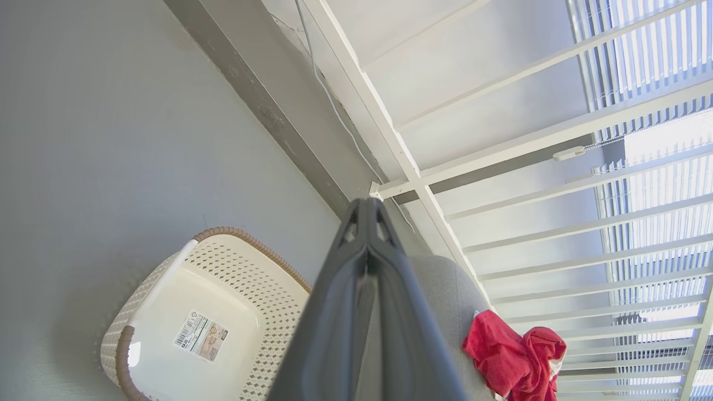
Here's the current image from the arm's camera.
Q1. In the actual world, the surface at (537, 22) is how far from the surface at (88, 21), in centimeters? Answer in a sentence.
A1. The segment joining the surface at (537, 22) and the surface at (88, 21) has a length of 105.0 centimeters.

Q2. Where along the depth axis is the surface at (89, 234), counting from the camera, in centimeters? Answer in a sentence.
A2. In camera coordinates, the surface at (89, 234) has a depth of 36.4 centimeters.

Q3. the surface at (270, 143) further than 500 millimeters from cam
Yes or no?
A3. yes

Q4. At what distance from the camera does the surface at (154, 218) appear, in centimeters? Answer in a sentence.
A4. In camera coordinates, the surface at (154, 218) has a depth of 44.0 centimeters.

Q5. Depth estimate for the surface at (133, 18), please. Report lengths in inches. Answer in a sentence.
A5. From the lens, the surface at (133, 18) is about 19.8 inches away.

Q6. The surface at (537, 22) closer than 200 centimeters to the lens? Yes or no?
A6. yes

